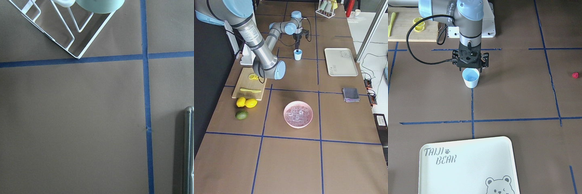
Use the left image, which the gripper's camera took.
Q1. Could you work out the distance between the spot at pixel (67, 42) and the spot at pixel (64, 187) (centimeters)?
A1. 26.9 centimeters

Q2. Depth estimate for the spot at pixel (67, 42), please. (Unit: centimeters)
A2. 34.6 centimeters

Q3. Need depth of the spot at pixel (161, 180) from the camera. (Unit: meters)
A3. 0.343 meters

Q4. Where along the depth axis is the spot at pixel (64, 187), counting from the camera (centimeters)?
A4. 35.5 centimeters

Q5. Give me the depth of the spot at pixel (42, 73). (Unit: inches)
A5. 13.8 inches

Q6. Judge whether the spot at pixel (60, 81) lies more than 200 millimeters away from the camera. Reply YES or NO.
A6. YES

